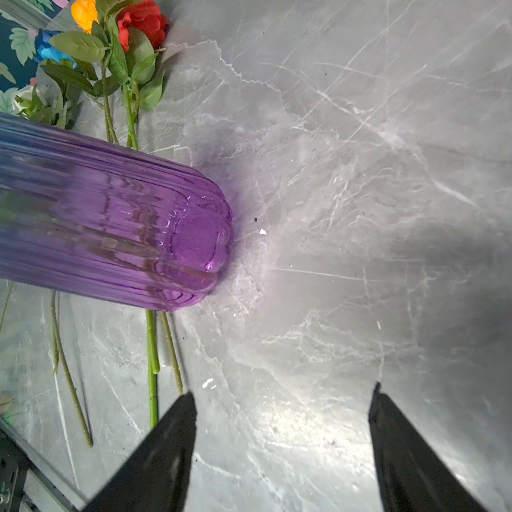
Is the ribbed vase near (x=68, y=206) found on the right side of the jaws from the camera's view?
Nope.
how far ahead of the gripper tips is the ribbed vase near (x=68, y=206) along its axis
About 0.090 m.
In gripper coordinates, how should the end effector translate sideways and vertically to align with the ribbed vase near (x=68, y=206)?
Left by 0.113 m; up by 0.032 m.
